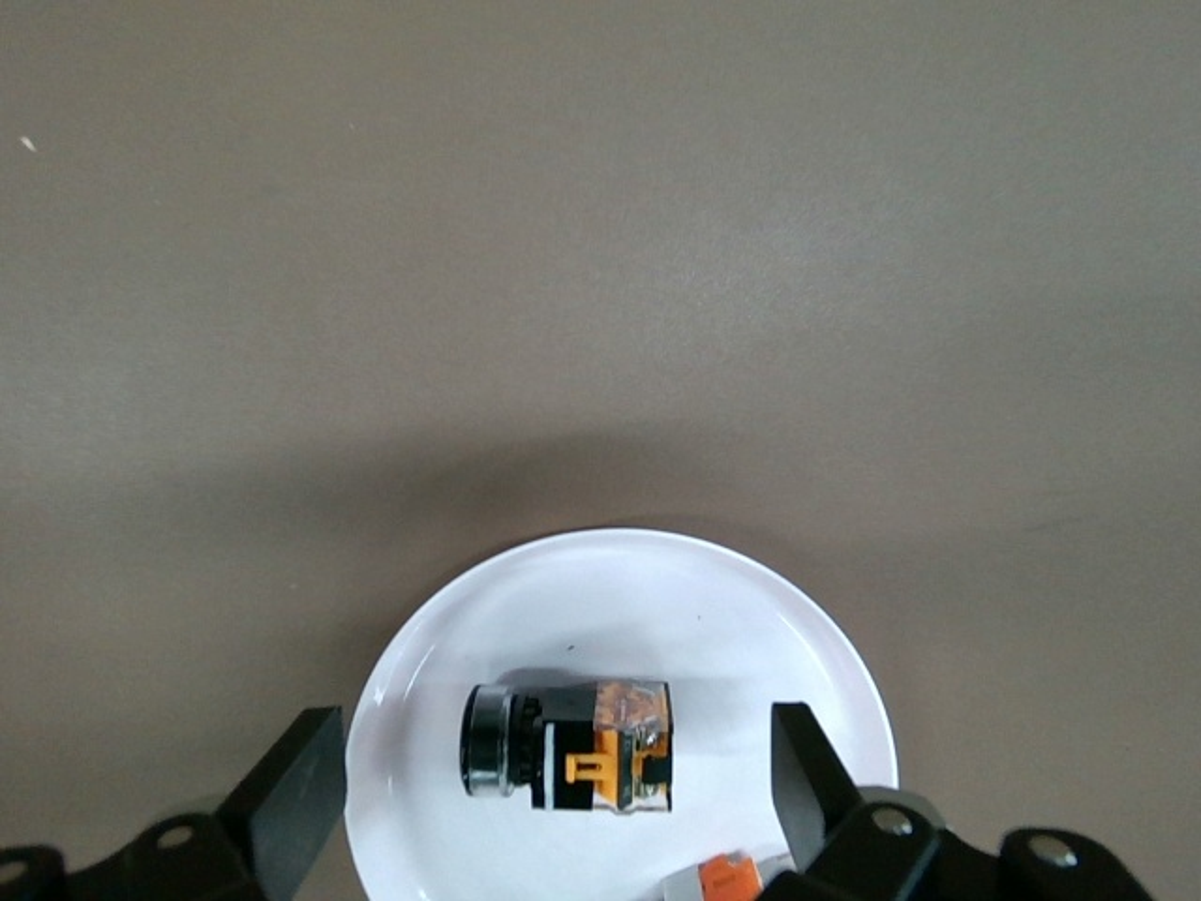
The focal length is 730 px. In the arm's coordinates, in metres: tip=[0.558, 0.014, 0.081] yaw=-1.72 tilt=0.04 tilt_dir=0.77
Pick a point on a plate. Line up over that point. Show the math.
Plate: pixel (569, 609)
Spot straight below the gripper: (577, 604)
Gap right in the image ≈ -0.003 m
Gap up in the image ≈ -0.001 m
Image right, in the arm's axes = (cos(yaw), sin(yaw)) = (cos(-1.72), sin(-1.72)) = (-0.149, -0.989)
Image up, in the arm's axes = (-sin(yaw), cos(yaw)) = (0.989, -0.149)
Move = gap right × image right + gap up × image up = -0.003 × (-0.149, -0.989) + (-0.001) × (0.989, -0.149) = (-0.001, 0.003) m
New position = tip + move = (0.558, 0.014) + (-0.001, 0.003) = (0.557, 0.017) m
Distance to move = √((-0.001)² + 0.003²) = 0.003 m
Lined up already (within 0.02 m)? 0.003 < 0.02, so yes
